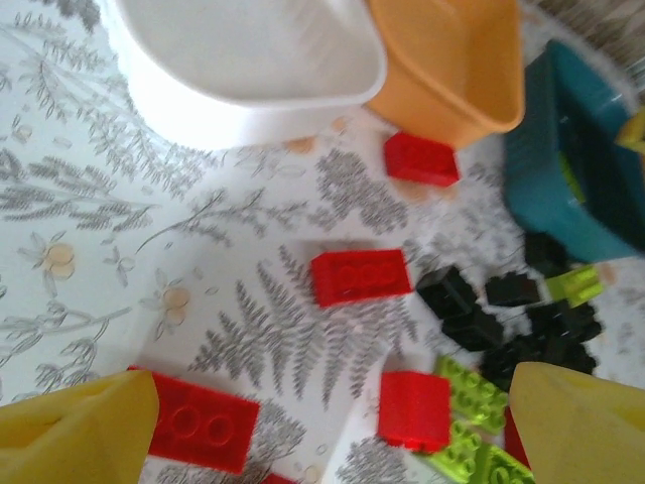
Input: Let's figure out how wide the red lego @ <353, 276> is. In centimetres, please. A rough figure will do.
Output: Best guess: 3 cm.
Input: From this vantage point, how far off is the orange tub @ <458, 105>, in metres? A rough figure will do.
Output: Somewhere near 0.29 m.
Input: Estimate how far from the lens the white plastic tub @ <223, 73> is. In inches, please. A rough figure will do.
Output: Around 11 in.
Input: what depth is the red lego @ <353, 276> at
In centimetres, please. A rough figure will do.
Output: 25 cm.
